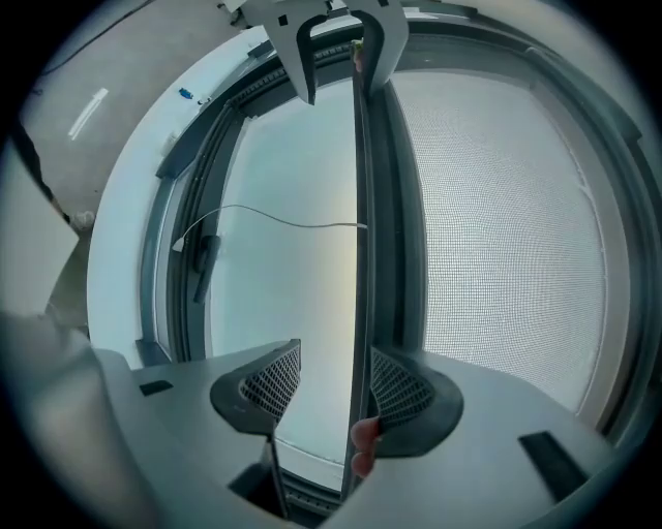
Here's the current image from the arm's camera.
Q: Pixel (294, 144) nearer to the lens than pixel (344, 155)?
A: No
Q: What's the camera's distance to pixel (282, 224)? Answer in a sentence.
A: I'd estimate 8.9 inches.
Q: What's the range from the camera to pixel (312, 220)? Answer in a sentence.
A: Pixel (312, 220) sits about 8.2 inches away.
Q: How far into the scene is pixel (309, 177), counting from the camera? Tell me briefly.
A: 8.6 inches or so.
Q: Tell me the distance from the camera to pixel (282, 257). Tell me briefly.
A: Around 8.6 inches.
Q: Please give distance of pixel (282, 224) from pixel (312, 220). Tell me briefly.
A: Roughly 2.0 inches.
